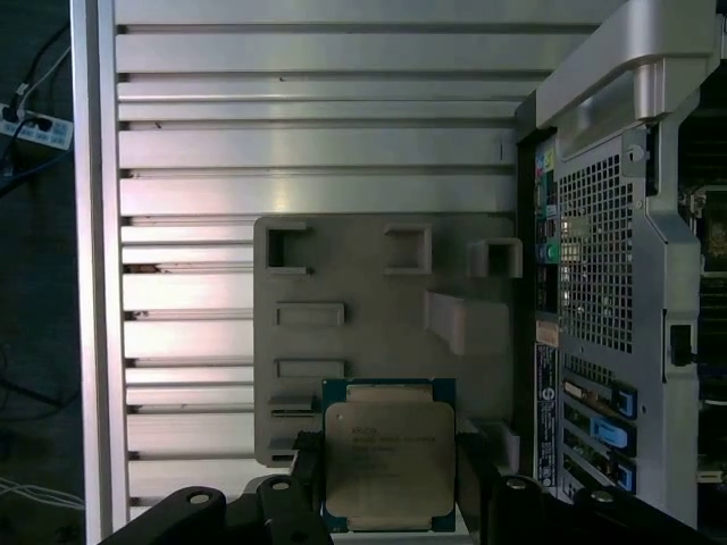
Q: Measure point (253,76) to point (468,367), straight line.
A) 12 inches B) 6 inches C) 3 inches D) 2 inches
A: A) 12 inches
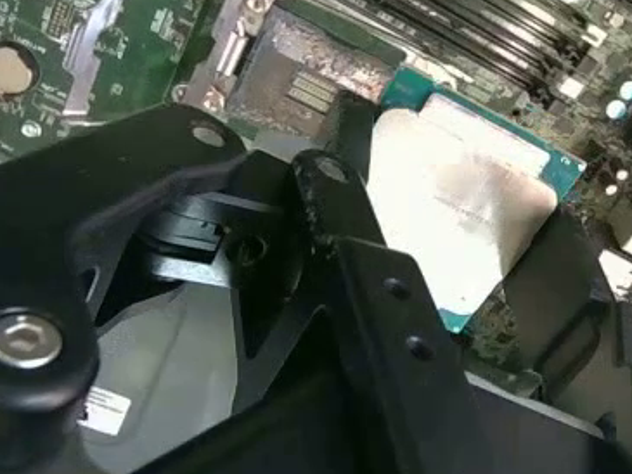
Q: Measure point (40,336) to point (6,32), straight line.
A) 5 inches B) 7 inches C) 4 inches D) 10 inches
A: D) 10 inches
